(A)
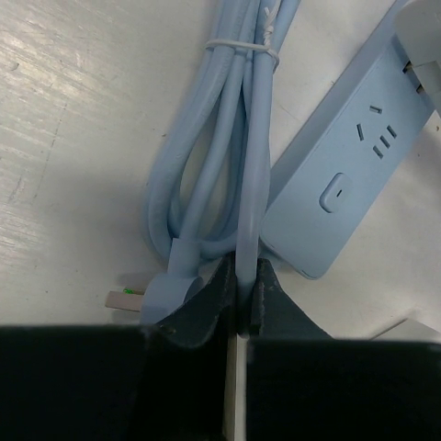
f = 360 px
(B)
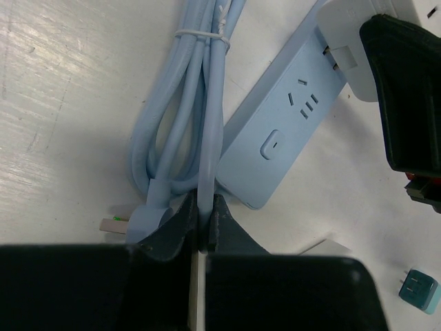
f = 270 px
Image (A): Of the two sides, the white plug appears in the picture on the right.
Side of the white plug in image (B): right.
